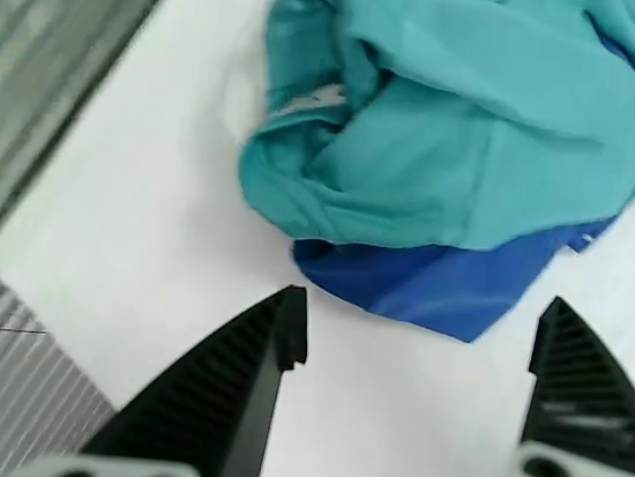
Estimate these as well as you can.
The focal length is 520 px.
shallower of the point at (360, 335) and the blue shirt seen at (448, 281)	The blue shirt seen at (448, 281)
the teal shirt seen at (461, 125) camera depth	192 mm
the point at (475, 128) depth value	192 mm
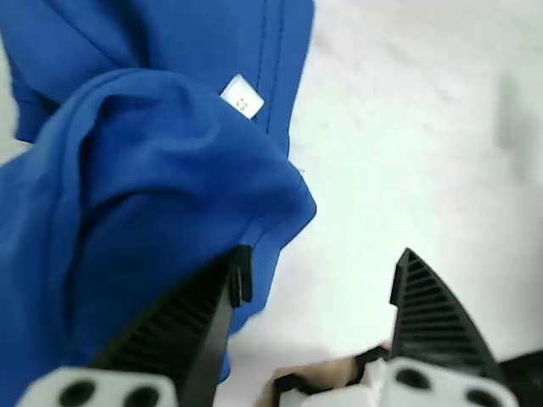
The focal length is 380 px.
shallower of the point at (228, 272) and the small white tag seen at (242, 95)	The point at (228, 272)
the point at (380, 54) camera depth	166 mm
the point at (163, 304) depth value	100 mm
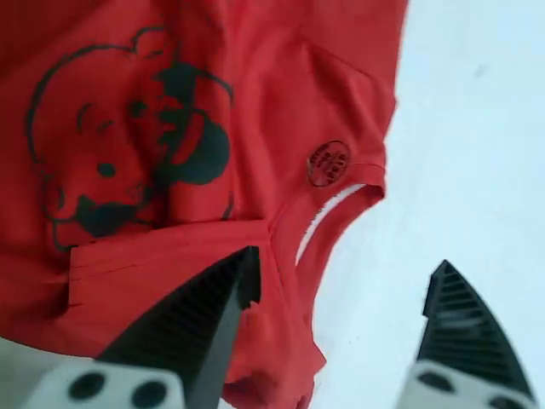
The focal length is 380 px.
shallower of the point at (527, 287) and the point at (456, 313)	The point at (456, 313)
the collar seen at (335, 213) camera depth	238 mm
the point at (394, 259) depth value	250 mm
